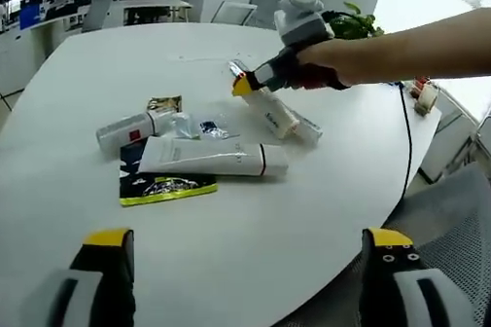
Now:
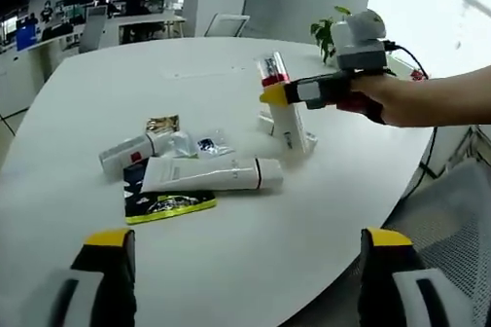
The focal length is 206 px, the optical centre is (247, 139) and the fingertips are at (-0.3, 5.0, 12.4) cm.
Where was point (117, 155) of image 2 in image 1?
[115, 132]
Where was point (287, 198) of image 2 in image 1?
[290, 186]
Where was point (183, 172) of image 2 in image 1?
[184, 154]
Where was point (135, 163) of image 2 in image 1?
[134, 141]
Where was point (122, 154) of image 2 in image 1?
[120, 131]
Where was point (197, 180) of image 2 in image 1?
[198, 163]
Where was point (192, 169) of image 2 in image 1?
[193, 151]
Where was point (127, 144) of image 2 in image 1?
[127, 121]
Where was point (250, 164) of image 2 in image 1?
[254, 150]
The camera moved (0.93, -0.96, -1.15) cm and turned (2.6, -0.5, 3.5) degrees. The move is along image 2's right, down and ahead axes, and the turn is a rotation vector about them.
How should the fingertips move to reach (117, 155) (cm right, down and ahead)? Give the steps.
In image 1: (115, 132)
Lens distortion: too large to triangulate
Estimated depth ≈ 24.5 cm
Right of the camera ≈ -18.2 cm
Down from the camera ≈ 2.2 cm
From the fingertips = (right, down, depth) - fingertips = (-18.2, 2.2, 24.5) - (-0.3, 5.0, 12.4) = (-17.9, -2.8, 12.1) cm
Between the fingers? no
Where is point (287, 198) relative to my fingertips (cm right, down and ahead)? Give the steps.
In image 1: (290, 186)
Lens distortion: small
Without the rotation = (290, 186) rotated by (-2.6, 0.5, -3.5) degrees = (295, 193)
Disparity in x = 295 - 287 = 8 px, too small to triangulate
Estimated depth ≈ 27.8 cm
Right of the camera ≈ 5.6 cm
Down from the camera ≈ 8.2 cm
From the fingertips = (right, down, depth) - fingertips = (5.6, 8.2, 27.8) - (-0.3, 5.0, 12.4) = (5.9, 3.2, 15.4) cm
Between the fingers? no
